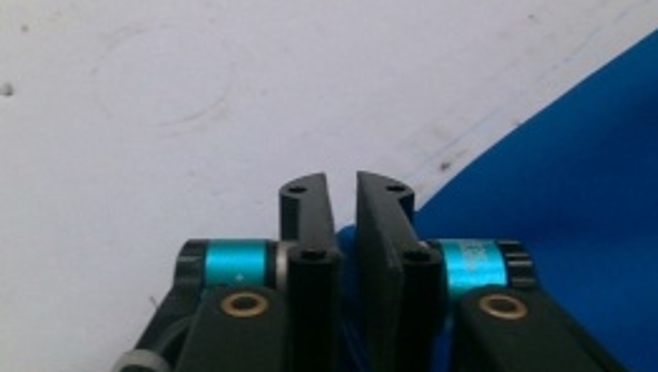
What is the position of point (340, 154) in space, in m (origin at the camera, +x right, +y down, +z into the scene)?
(0.003, -0.010, 0.173)

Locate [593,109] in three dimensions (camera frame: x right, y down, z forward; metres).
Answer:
(0.078, -0.022, 0.167)

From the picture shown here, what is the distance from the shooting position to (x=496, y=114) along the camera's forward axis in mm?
185

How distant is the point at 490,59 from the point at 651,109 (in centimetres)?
5.4

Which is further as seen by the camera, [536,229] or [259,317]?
[536,229]

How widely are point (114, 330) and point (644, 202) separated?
5.72 inches

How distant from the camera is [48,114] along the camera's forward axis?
179 millimetres

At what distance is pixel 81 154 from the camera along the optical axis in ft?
0.56

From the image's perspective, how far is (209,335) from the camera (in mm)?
65

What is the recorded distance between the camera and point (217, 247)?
0.09 meters

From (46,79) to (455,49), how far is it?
0.15m

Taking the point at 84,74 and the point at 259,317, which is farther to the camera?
the point at 84,74

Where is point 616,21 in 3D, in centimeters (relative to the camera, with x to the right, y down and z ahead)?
(10.8, -6.2, 21.5)

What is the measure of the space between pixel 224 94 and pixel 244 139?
0.02 meters

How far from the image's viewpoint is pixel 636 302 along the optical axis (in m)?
0.13

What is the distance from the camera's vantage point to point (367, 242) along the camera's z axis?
0.328 feet

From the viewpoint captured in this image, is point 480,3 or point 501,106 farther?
point 480,3

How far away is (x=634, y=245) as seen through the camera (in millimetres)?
144

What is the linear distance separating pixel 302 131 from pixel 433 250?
0.10 metres

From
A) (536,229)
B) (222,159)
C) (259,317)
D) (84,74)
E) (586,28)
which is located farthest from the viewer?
(586,28)

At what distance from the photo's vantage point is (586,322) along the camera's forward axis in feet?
0.41

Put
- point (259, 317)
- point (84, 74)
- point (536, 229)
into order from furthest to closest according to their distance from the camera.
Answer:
point (84, 74)
point (536, 229)
point (259, 317)
